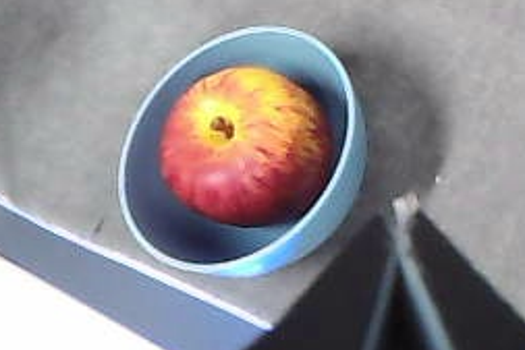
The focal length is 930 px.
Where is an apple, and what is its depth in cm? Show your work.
Pixel: (245, 139)
Edges: (160, 146), (330, 146)
Size in pixels = 330 - 160 = 170 px
Actual size ≈ 7.7 cm
Distance from the camera = focal length × actual size / size in pixels = 930 × 7.7 / 170 = 42.1 cm
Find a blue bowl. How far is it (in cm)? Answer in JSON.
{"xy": [185, 239], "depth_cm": 43.2}
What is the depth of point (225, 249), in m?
0.436
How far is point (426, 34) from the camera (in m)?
0.481
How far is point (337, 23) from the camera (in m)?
0.505
